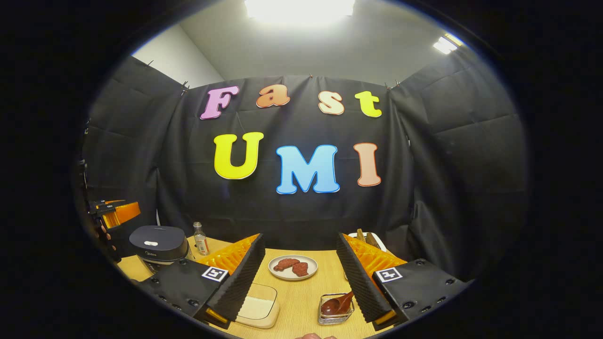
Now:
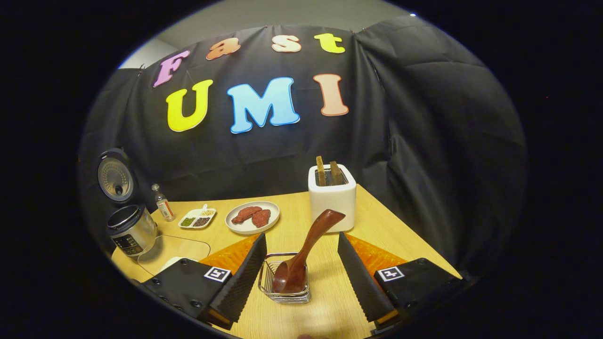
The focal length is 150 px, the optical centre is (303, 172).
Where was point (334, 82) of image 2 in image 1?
[371, 152]
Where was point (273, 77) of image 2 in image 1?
[319, 144]
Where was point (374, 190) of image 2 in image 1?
[394, 249]
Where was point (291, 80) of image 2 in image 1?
[335, 149]
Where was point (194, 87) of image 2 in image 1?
[244, 137]
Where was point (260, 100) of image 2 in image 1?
[306, 165]
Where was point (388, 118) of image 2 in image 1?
[413, 186]
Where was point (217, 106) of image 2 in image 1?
[265, 162]
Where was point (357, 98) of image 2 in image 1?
[388, 165]
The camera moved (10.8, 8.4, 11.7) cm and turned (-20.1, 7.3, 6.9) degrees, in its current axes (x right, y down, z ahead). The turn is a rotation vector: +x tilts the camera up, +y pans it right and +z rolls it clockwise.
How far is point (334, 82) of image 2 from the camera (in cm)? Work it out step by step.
Match in image 1: (371, 152)
Lens distortion: too large to triangulate
Estimated depth ≈ 69.9 cm
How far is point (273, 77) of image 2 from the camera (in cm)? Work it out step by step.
Match in image 1: (319, 144)
Lens distortion: too large to triangulate
Estimated depth ≈ 63.2 cm
